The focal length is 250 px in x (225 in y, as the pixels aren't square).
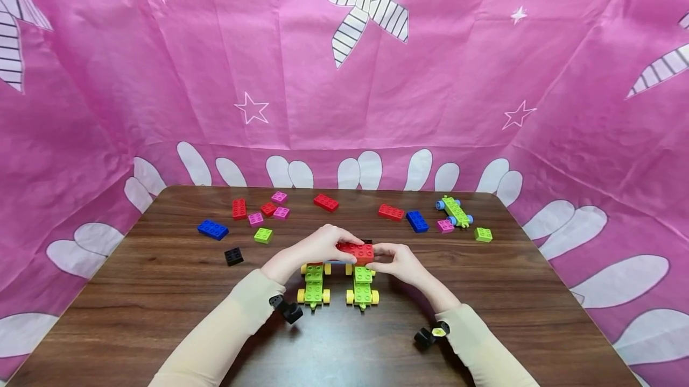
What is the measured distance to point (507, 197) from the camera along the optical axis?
72.6 centimetres

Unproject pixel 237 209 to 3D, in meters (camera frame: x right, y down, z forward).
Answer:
(-0.260, 0.044, 0.637)

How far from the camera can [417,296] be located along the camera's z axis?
0.506m

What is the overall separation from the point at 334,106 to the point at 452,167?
1.259 feet

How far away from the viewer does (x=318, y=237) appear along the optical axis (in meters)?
0.420

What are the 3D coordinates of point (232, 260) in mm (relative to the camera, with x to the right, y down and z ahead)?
(-228, 157, 528)

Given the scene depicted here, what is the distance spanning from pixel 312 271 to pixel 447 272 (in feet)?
0.996

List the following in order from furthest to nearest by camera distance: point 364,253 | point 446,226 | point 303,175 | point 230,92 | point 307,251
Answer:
point 303,175, point 446,226, point 230,92, point 364,253, point 307,251

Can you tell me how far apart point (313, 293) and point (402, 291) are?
7.23 inches

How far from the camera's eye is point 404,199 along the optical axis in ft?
2.461

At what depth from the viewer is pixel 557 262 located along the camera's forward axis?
0.575 metres

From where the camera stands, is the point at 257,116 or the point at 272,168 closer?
the point at 257,116

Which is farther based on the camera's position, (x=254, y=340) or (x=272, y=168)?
(x=272, y=168)

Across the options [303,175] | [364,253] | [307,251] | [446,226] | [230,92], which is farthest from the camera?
[303,175]

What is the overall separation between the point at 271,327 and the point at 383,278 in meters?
0.239

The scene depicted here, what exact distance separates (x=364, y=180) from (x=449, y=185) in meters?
0.256

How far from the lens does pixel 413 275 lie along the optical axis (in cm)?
43.8

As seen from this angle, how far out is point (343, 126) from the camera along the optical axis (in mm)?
588

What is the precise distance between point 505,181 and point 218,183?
0.832 metres

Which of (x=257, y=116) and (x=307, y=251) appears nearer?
(x=307, y=251)

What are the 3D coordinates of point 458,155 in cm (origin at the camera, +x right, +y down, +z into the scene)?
(32.0, -11.3, 66.3)

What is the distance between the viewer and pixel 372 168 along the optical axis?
0.692 m

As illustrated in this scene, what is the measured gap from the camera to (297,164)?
67.5 centimetres
